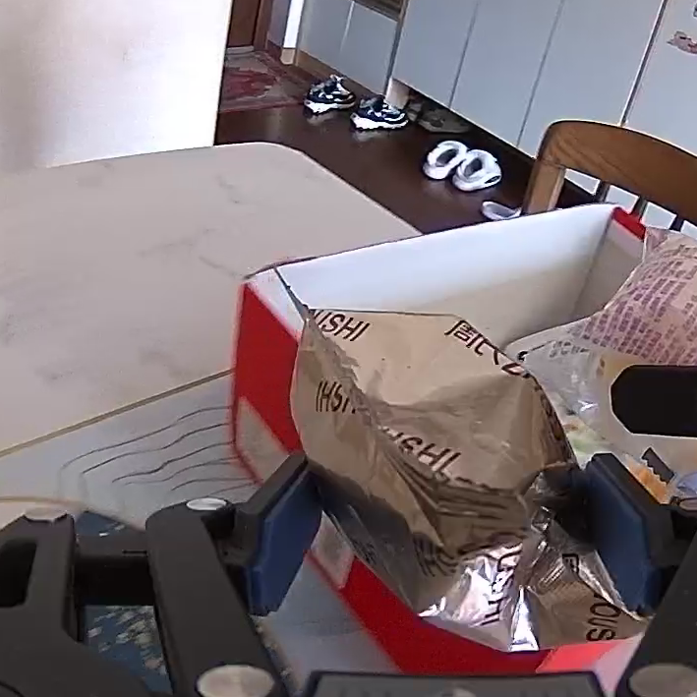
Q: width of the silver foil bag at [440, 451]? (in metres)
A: 0.045 meters.
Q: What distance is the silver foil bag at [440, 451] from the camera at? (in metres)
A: 0.118 meters.
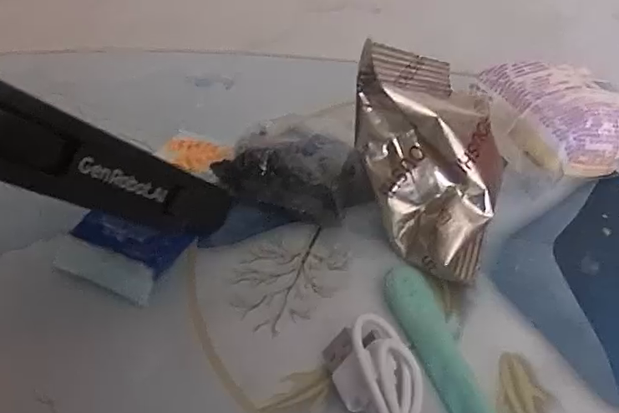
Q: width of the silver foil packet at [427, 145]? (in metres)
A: 0.056 meters.
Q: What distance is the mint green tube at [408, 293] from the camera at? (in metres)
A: 0.215 meters.
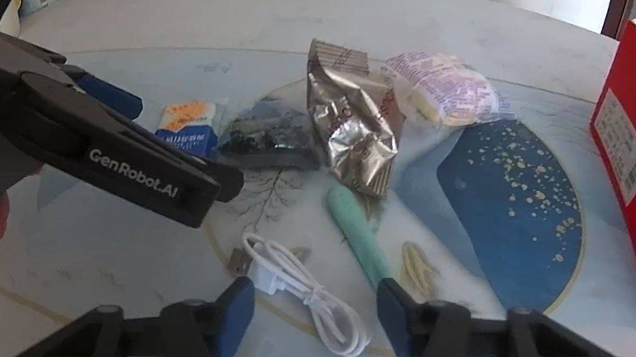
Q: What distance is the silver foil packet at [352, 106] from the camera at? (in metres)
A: 0.213 meters.
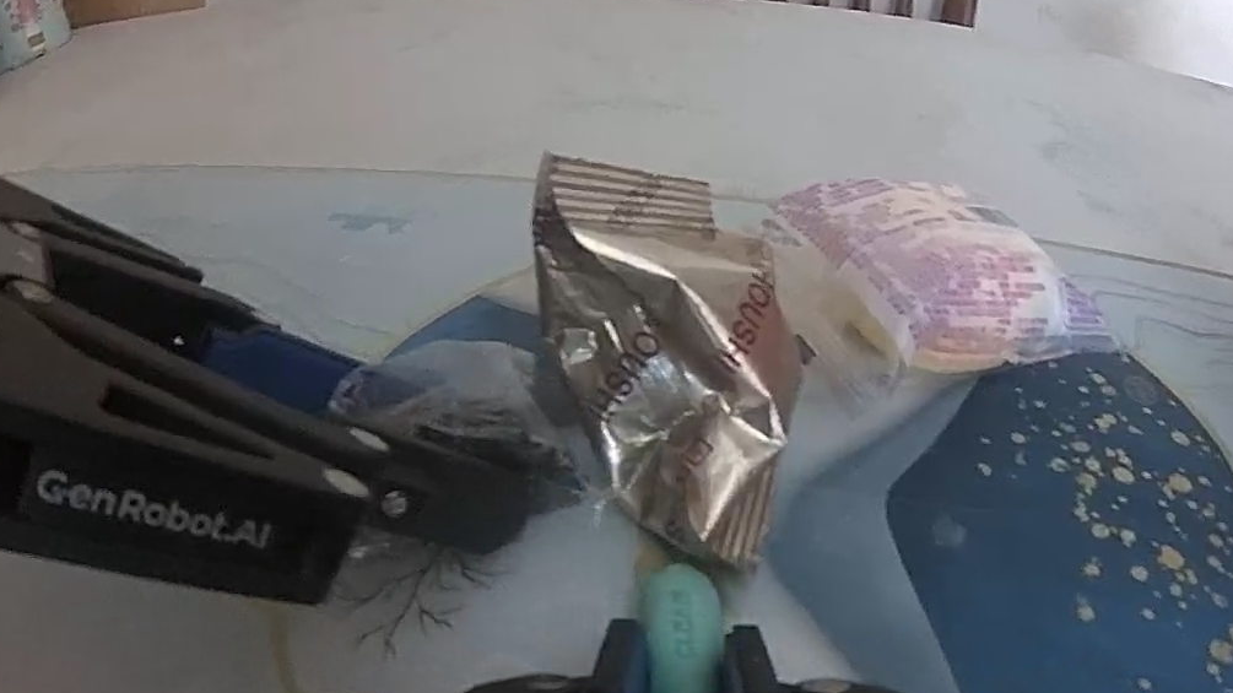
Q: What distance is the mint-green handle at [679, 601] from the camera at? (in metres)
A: 0.132 meters.
